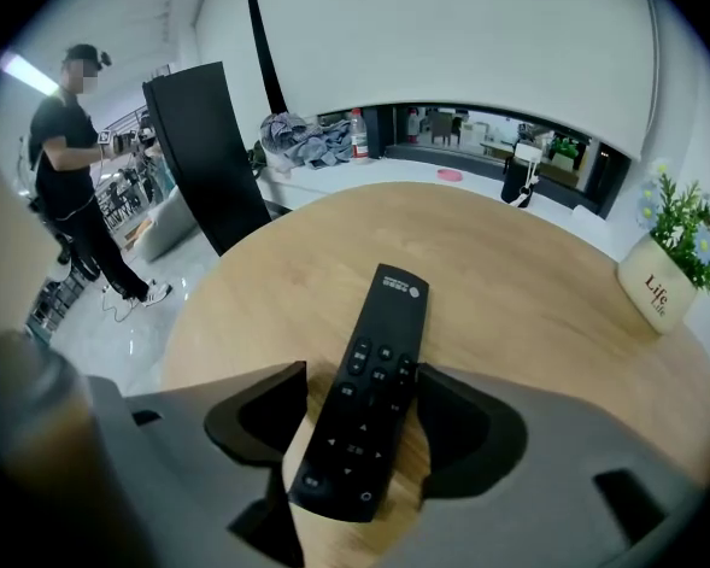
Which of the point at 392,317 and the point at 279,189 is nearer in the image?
the point at 392,317

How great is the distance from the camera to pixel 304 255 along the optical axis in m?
0.201

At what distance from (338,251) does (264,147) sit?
0.919m

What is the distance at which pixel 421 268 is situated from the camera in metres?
0.166

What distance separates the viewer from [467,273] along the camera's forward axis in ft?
0.508

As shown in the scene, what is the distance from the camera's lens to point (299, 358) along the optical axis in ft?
0.404

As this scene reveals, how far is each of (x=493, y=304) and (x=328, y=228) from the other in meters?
0.205

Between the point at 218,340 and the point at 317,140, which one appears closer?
the point at 218,340

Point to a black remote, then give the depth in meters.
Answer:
[370,405], 0.098 meters

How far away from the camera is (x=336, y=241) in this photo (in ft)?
0.689

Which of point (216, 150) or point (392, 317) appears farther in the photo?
point (216, 150)

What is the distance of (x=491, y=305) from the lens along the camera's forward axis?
128mm

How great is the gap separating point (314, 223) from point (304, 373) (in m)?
0.203

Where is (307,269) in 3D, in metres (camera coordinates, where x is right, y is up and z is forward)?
(-0.049, 0.015, 0.184)

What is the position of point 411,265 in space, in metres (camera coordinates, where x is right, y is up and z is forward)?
(0.055, 0.017, 0.170)

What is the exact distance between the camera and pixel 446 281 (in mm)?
151

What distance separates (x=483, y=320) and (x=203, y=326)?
0.254 m

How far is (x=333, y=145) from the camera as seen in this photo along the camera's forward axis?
0.749 metres
